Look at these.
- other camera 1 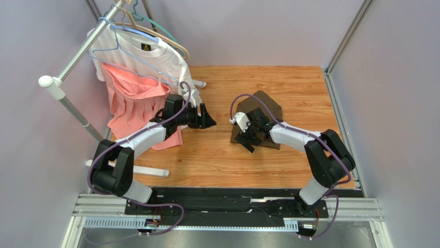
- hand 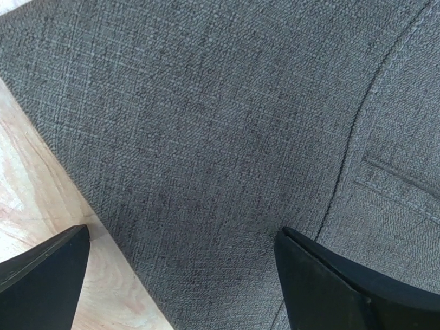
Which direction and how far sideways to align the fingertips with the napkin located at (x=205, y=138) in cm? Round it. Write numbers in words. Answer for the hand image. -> Right: one centimetre
